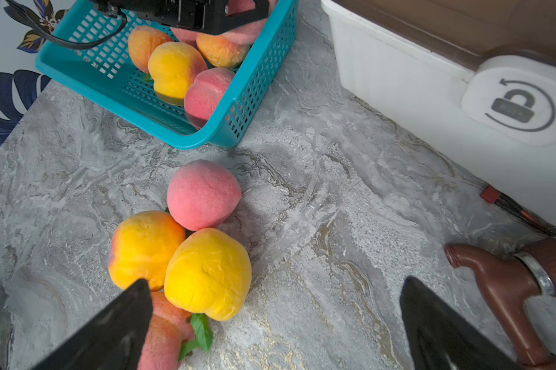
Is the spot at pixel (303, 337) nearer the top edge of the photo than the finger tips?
no
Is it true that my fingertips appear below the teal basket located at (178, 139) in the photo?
yes
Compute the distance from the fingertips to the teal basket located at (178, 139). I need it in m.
0.184 metres
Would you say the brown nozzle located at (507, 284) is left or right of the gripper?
right
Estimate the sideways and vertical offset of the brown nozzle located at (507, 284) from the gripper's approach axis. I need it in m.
right 0.182 metres; down 0.092 metres
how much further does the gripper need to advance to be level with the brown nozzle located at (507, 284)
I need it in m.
0.074 metres
